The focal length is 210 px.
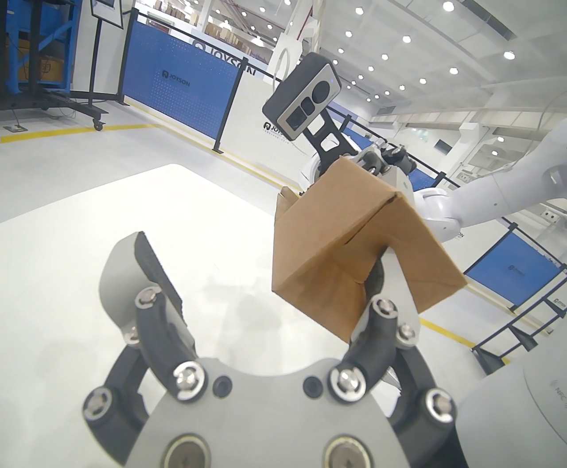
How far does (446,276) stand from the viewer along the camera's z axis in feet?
0.370

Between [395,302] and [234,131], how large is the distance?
3237 millimetres

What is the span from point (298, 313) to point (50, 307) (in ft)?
1.236

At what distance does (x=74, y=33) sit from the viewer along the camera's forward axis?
6.020ft

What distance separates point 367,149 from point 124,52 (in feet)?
12.903

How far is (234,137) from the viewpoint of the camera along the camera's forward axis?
9.636ft

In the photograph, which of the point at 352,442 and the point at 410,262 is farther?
the point at 410,262

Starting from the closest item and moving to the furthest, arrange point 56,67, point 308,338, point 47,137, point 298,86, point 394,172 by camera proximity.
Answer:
1. point 394,172
2. point 298,86
3. point 308,338
4. point 47,137
5. point 56,67

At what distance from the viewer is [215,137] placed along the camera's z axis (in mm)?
2967

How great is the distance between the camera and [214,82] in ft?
8.617

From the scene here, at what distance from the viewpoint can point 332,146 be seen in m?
0.262

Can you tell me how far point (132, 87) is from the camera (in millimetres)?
2797

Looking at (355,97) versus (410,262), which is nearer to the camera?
(410,262)

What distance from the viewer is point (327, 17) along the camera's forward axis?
424.0 centimetres

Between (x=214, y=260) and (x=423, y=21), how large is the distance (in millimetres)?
5568

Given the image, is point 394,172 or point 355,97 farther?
point 355,97

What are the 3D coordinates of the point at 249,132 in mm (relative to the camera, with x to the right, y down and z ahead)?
(-292, -1440, 2869)

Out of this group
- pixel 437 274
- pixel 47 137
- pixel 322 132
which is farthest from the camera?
pixel 47 137

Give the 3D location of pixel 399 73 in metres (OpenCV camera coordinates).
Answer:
(3.123, -3.973, 4.853)

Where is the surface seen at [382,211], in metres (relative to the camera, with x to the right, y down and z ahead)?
(0.050, -0.012, 0.094)

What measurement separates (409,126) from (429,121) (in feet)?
1.480

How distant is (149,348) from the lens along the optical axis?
62mm

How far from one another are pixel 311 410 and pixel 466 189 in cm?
57.0
